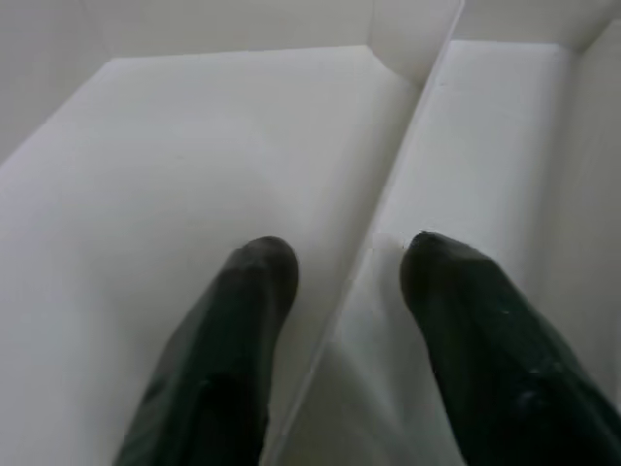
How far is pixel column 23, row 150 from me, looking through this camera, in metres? Approx. 0.187 metres.
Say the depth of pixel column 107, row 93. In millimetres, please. Approx. 204 millimetres.
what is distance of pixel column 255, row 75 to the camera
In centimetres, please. Approx. 18.4 centimetres.
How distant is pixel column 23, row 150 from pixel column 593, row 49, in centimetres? Approx. 25.8 centimetres.
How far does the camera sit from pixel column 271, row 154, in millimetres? Approx. 158 millimetres.
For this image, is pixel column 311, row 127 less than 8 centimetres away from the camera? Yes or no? No.
